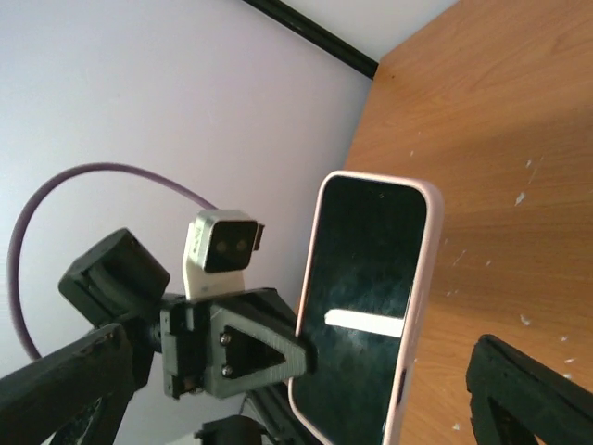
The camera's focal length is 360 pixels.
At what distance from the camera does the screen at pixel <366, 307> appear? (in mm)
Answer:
About 186 mm.
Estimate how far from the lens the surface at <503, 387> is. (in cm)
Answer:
About 7.9 cm.
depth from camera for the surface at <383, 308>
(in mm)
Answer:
About 179 mm.
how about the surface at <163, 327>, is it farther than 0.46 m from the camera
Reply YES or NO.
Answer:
NO.
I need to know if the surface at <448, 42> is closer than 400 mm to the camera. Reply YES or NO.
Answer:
NO.
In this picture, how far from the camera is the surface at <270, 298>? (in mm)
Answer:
About 275 mm.
